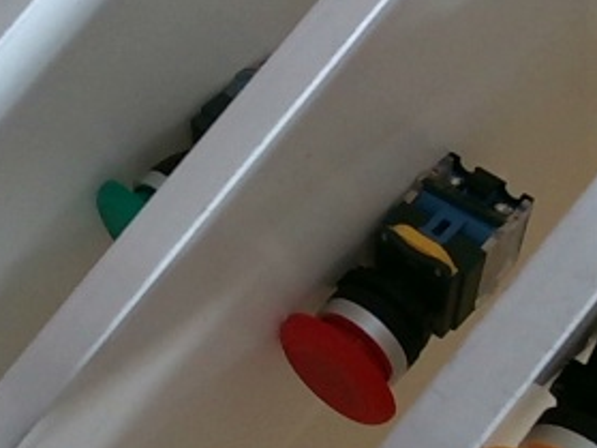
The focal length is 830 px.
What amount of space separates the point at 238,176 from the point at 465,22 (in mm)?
72

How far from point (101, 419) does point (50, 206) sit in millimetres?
76

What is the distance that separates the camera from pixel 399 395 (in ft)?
0.823

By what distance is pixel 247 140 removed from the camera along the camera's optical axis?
16.7cm

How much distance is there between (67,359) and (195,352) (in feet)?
0.121

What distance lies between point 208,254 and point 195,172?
0.018 metres

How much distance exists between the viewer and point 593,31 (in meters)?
0.255

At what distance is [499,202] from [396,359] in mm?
50

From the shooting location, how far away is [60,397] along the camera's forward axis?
0.530ft

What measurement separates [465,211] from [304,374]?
60 mm

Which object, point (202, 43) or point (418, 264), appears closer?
point (418, 264)

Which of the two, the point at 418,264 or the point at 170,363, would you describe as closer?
the point at 170,363

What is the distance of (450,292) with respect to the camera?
0.208 m

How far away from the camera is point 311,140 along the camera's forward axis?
0.178 metres

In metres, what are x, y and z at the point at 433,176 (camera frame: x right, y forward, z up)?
(0.036, 0.226, 0.013)

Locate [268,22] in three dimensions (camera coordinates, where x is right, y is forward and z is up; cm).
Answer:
(-1.0, 25.7, 6.3)

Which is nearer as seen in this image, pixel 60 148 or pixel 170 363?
pixel 170 363

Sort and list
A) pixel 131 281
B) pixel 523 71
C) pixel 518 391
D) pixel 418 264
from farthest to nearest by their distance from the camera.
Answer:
pixel 523 71, pixel 418 264, pixel 131 281, pixel 518 391

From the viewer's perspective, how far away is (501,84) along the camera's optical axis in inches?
9.11

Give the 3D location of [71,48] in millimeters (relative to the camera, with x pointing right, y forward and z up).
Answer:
(-58, 208, 45)

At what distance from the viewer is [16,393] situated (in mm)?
161

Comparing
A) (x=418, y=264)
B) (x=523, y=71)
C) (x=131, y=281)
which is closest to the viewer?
(x=131, y=281)

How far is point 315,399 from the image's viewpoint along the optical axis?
26.3 centimetres
